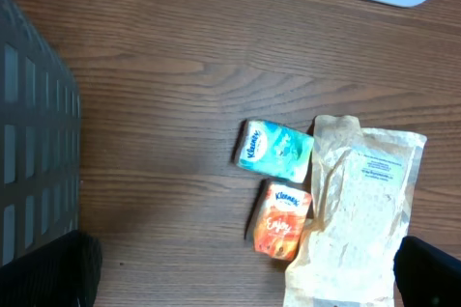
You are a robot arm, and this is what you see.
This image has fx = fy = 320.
Operator: fingertips to the right of the orange pack at (285,204)?
Robot: No.
Operator: Determine whether the teal pack at (276,147) must be displaced right or left in the image frame to align with the gripper.
Robot: Left.
Operator: So if the arm pushes the gripper 10 cm forward, do the fingertips end up past the orange pack at (285,204) or not?
Robot: No.
